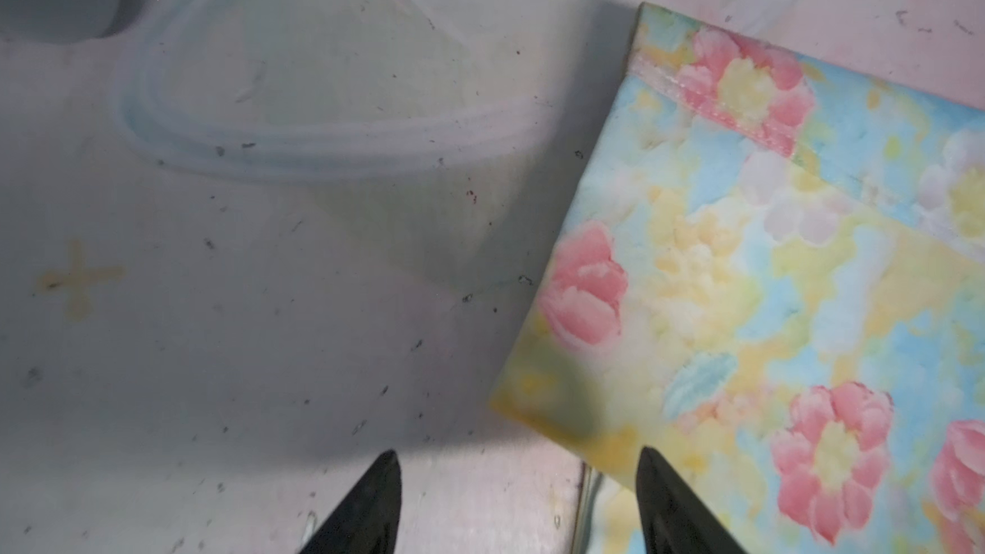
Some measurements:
The side-to-side move that centers the gripper on the cloth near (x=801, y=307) is 9.6 centimetres right.
The gripper's remaining advance to be level with the cloth is 4.1 centimetres.
Measured in the wrist cam image, the cloth's vertical distance from the end effector's aim line is 1.4 centimetres up.
